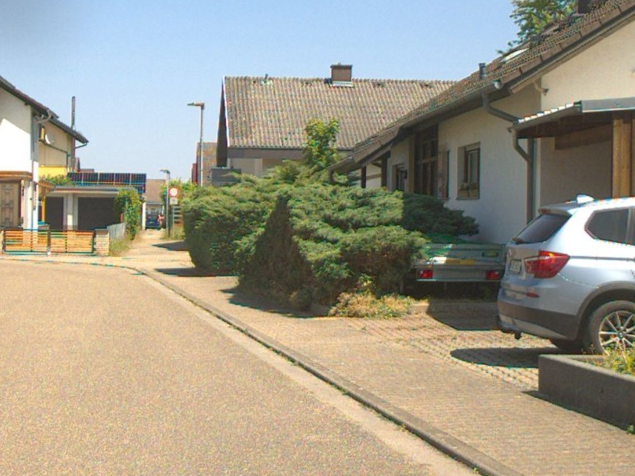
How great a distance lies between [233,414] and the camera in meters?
9.39

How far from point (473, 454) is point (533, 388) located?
9.54 ft

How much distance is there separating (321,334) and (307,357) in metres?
2.61

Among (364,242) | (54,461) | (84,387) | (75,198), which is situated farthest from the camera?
(75,198)

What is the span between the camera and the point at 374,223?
20550 millimetres

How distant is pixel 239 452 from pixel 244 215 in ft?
70.3

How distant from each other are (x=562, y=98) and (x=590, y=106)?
343 cm

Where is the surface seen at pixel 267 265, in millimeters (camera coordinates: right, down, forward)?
(-953, 494, 22735)

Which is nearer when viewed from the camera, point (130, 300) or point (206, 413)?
point (206, 413)

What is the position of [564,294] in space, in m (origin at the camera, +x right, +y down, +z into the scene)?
(2.47, 0.54, 12.24)

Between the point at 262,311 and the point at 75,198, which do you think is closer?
the point at 262,311

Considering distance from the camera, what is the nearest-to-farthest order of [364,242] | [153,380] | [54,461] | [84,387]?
[54,461], [84,387], [153,380], [364,242]

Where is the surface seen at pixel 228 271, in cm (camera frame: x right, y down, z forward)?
(-220, 78, 2952)

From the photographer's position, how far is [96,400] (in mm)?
9862

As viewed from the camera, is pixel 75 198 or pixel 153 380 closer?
pixel 153 380

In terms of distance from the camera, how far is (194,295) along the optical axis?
23.0 m

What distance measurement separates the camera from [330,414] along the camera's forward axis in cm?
969

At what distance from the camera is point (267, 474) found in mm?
7350

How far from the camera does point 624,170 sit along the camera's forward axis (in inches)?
610

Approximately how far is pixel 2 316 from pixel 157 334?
3375 millimetres

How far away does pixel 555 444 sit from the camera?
845 centimetres

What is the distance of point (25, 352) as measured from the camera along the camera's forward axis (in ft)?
42.7

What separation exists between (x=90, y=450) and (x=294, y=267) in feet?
41.7
